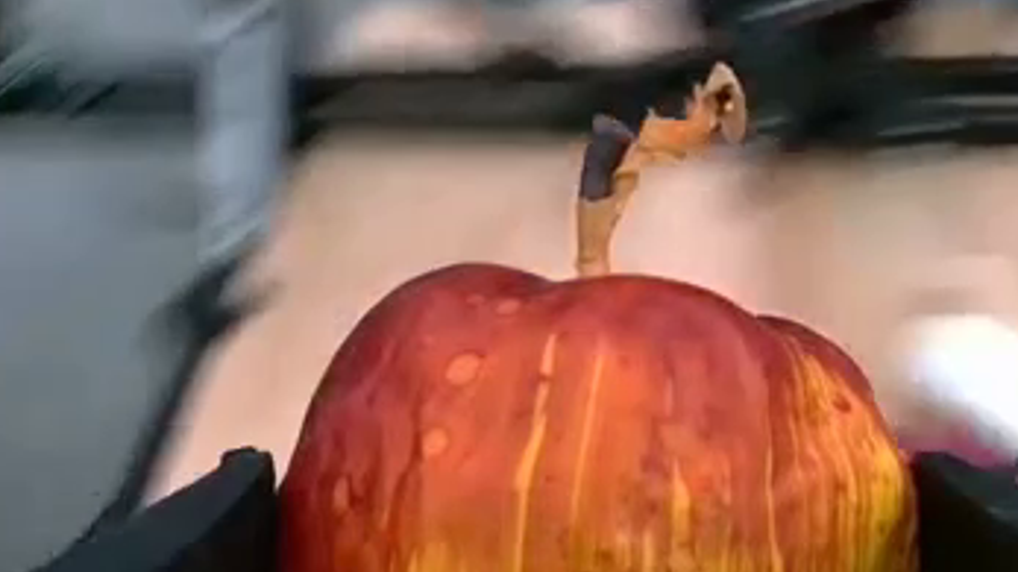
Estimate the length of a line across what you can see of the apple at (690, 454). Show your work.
Actual size ≈ 6.4 cm
Opposite edges: (294, 454), (905, 454)
Size in the image = 905 - 294 = 611 px
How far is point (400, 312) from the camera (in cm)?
10.3
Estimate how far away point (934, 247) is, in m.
0.556
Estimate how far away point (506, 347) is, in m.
0.094
